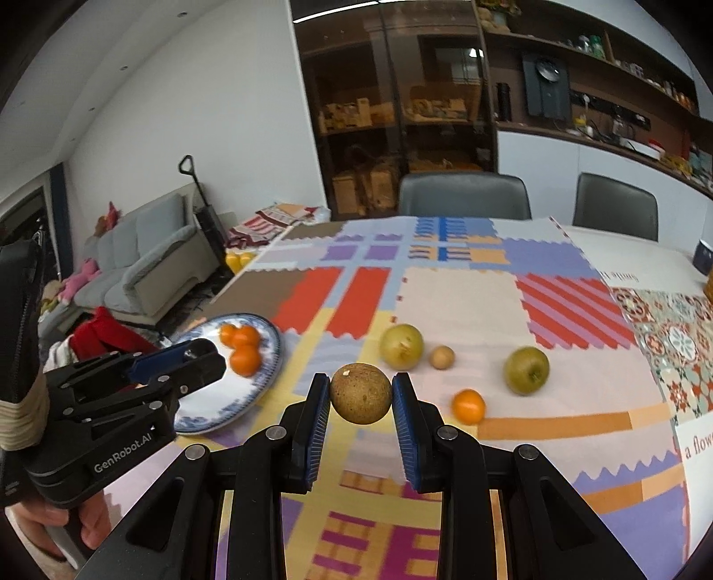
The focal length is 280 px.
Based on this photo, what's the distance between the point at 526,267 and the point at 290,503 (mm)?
488 mm

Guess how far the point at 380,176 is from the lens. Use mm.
1271 mm

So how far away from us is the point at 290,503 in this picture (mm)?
190 mm

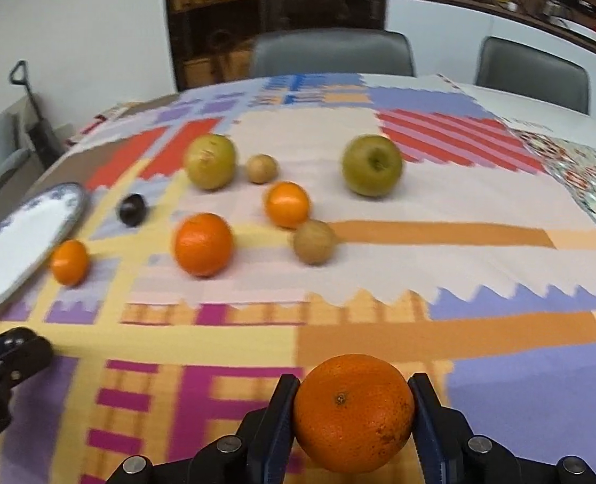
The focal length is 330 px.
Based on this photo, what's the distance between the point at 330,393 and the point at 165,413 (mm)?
98 mm

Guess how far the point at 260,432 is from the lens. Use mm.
75 mm

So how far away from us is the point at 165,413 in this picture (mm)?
136 mm

